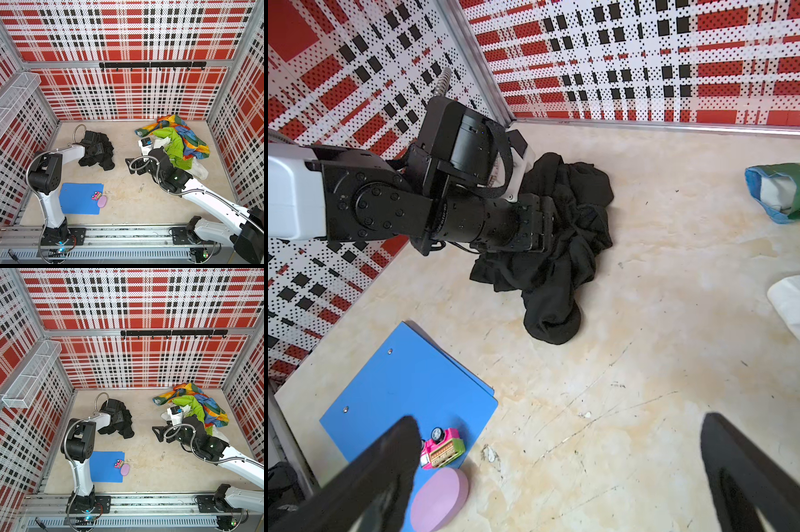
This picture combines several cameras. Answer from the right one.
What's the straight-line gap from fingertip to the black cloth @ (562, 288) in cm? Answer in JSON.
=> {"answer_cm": 28.4}
